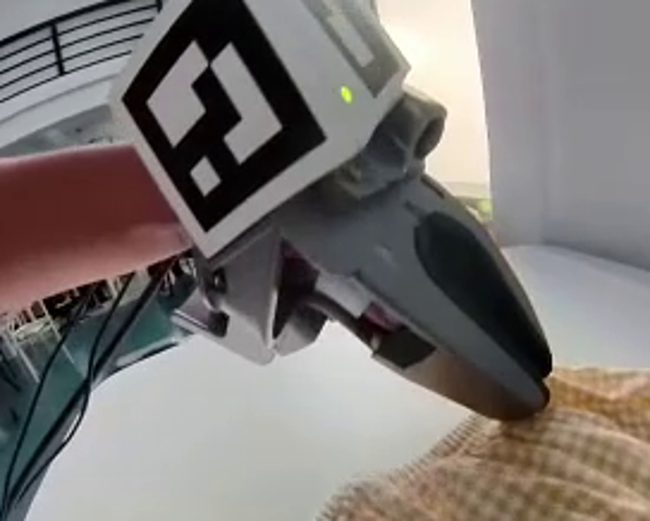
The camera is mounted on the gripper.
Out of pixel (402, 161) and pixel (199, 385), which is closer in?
pixel (402, 161)
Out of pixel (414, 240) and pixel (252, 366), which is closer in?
pixel (414, 240)
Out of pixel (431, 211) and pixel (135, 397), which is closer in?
pixel (431, 211)
